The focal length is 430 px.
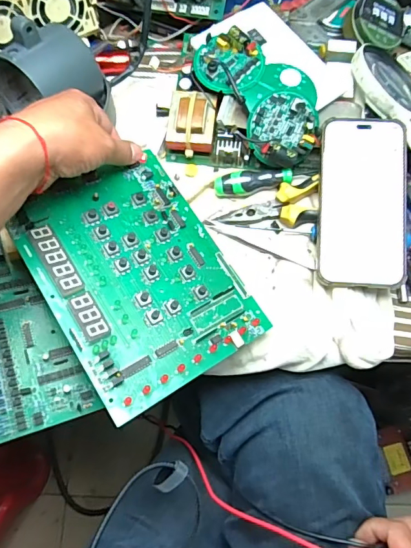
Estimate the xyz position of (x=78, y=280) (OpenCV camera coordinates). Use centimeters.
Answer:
(-10.2, 0.5, 34.3)

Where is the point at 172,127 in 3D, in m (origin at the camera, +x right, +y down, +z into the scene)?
(-0.033, -0.148, 0.431)

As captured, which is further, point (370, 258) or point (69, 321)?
point (370, 258)

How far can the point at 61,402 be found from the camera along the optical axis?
1.198 feet

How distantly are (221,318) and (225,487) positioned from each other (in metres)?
0.214

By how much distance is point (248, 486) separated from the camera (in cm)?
41.8

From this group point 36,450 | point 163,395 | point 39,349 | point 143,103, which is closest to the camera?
point 163,395

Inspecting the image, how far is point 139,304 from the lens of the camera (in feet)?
1.168

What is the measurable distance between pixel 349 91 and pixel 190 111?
16.2cm

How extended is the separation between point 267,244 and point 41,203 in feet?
0.705

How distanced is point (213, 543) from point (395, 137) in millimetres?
450

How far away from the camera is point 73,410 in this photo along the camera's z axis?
366 mm

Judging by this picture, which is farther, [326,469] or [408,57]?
[408,57]

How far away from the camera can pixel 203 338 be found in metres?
0.360

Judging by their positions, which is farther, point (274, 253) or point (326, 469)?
point (274, 253)

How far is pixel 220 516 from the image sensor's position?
46.3 cm

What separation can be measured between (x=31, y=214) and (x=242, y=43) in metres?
0.263

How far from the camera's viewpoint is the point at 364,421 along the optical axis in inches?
15.97

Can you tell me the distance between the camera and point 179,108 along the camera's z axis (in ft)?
1.405

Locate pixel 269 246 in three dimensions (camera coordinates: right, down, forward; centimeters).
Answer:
(6.4, -2.7, 42.5)

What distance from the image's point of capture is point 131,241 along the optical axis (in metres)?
0.379

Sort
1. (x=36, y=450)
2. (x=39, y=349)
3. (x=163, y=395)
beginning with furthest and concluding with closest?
(x=36, y=450)
(x=39, y=349)
(x=163, y=395)

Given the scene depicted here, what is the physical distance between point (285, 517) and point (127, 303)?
0.244 m
